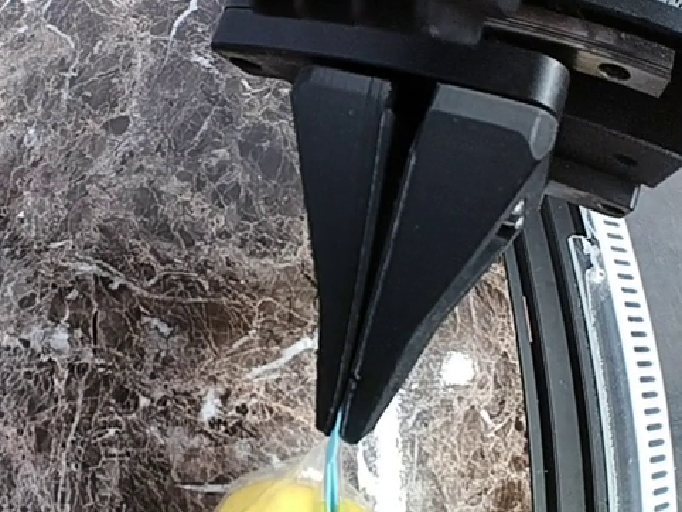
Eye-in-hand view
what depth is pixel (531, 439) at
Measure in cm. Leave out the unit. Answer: 24.1
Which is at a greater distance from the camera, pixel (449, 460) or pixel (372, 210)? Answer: pixel (449, 460)
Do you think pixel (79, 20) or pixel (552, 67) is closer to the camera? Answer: pixel (552, 67)
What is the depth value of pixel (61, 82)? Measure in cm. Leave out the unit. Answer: 26.9
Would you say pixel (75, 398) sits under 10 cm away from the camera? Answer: Nope
